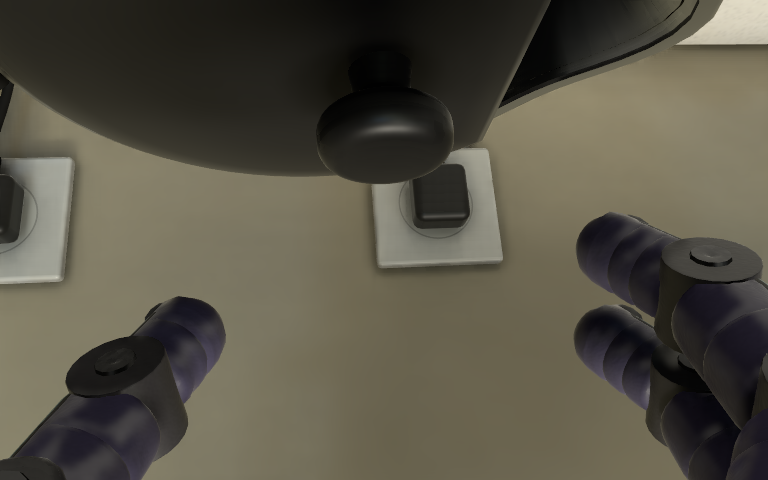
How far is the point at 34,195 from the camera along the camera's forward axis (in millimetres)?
406

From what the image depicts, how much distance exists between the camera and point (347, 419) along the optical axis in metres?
0.39

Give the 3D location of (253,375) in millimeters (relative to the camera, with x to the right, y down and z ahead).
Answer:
(-80, 83, 390)

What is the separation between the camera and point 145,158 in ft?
1.42

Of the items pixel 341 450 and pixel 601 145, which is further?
pixel 601 145

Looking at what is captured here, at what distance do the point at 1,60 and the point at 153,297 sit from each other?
1.000 feet

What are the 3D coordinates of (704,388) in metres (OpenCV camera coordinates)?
(0.038, 0.018, 0.076)

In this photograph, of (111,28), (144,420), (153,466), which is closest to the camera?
(144,420)

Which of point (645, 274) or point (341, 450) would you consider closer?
point (645, 274)

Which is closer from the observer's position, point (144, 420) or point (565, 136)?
point (144, 420)

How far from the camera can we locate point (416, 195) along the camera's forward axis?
40.6cm

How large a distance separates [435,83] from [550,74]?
1.47 inches

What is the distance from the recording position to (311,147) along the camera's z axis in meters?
0.14

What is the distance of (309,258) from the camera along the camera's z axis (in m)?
0.42

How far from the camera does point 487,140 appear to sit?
0.46m

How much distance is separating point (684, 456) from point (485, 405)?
334mm

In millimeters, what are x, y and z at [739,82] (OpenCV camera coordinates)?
(277, -123, 497)

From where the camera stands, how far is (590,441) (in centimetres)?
39.5

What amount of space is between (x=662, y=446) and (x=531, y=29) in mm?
359

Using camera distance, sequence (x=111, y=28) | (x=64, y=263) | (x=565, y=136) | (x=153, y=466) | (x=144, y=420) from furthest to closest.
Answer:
(x=565, y=136)
(x=64, y=263)
(x=153, y=466)
(x=111, y=28)
(x=144, y=420)

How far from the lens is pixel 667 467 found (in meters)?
0.39

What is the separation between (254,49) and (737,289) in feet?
0.27

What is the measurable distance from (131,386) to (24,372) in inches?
14.15
